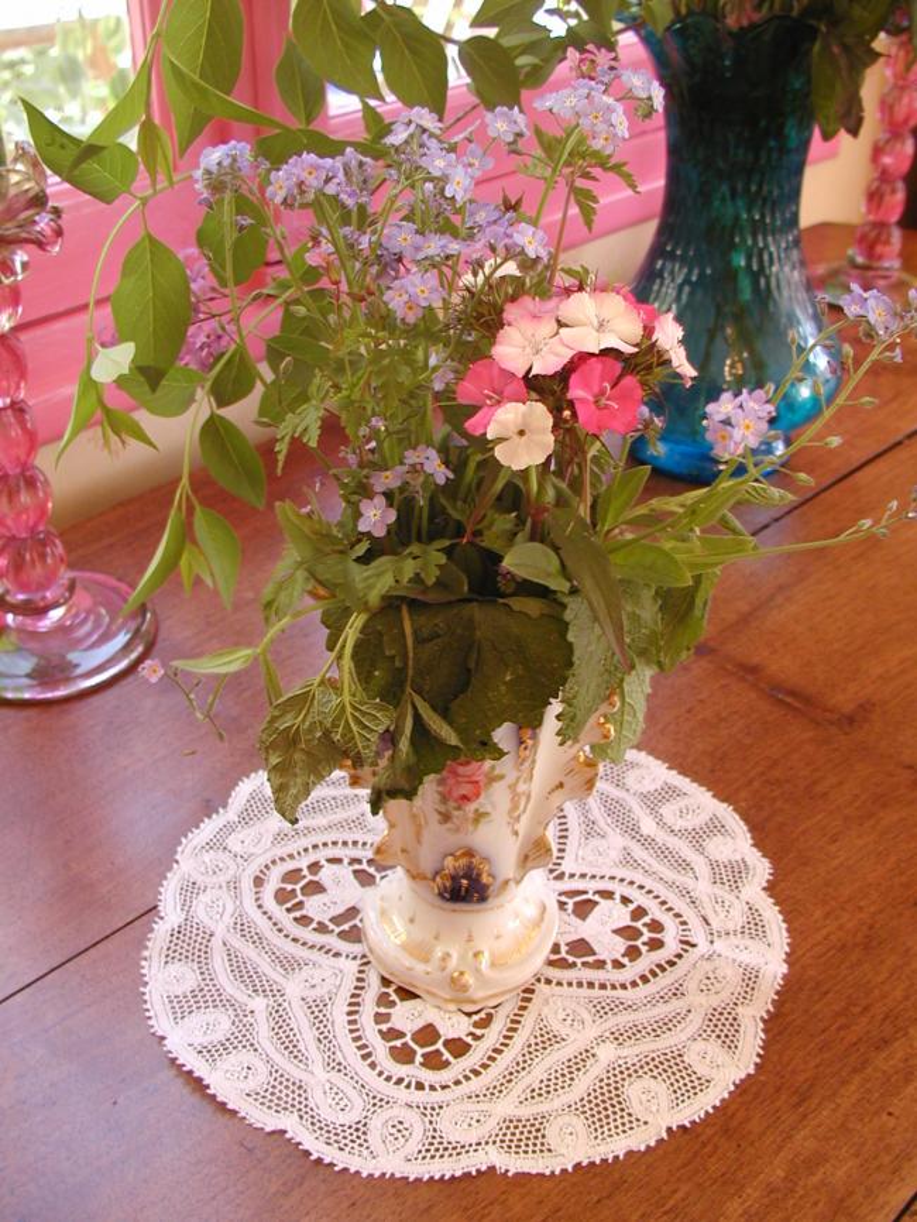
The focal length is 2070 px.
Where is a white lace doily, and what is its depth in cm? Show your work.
Pixel: (505, 1063)
Opposite edges: (150, 995), (782, 972)
Apparent size = √((782 − 150)² + (995 − 972)²) = 632 px
Physical size ≈ 24.5 cm
Depth = focal length × physical size ÷ apparent size = 2070 × 24.5 ÷ 632 = 80.2 cm
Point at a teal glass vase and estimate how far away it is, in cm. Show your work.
Pixel: (735, 229)
Opposite edges: (710, 479), (735, 30)
Apparent size = √((735 − 710)² + (479 − 30)²) = 450 px
Physical size ≈ 24.0 cm
Depth = focal length × physical size ÷ apparent size = 2070 × 24.0 ÷ 450 = 110.4 cm
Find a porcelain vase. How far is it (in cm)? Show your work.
Pixel: (476, 869)
Opposite edges: (414, 991), (555, 709)
Apparent size = √((555 − 414)² + (991 − 709)²) = 315 px
Physical size ≈ 12.2 cm
Depth = focal length × physical size ÷ apparent size = 2070 × 12.2 ÷ 315 = 80.2 cm
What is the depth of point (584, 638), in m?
0.695
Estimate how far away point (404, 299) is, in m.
0.651
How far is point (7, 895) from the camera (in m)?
0.839
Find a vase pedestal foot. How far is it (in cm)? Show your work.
Pixel: (459, 940)
Opposite edges: (363, 937), (553, 941)
Apparent size = √((553 − 363)² + (941 − 937)²) = 190 px
Physical size ≈ 7.5 cm
Depth = focal length × physical size ÷ apparent size = 2070 × 7.5 ÷ 190 = 81.7 cm
